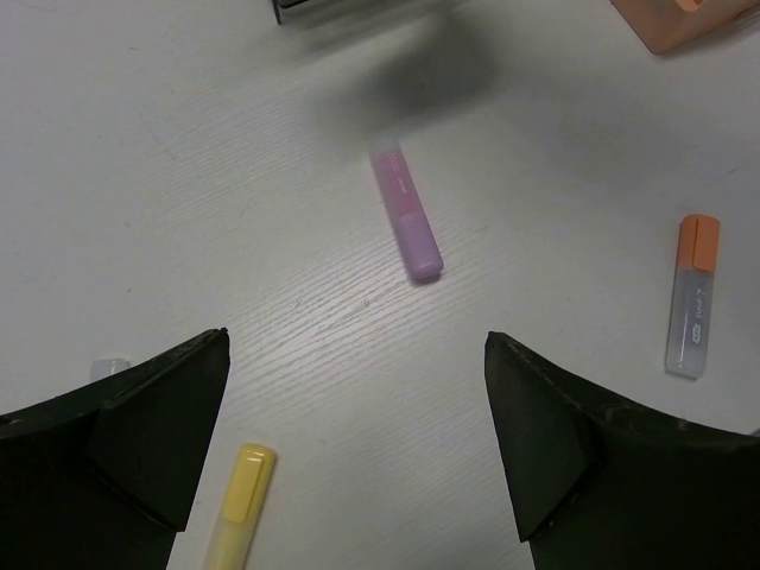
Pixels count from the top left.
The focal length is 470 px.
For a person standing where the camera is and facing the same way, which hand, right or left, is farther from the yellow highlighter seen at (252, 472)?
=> right
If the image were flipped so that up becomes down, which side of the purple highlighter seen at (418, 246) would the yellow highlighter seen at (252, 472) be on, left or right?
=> left
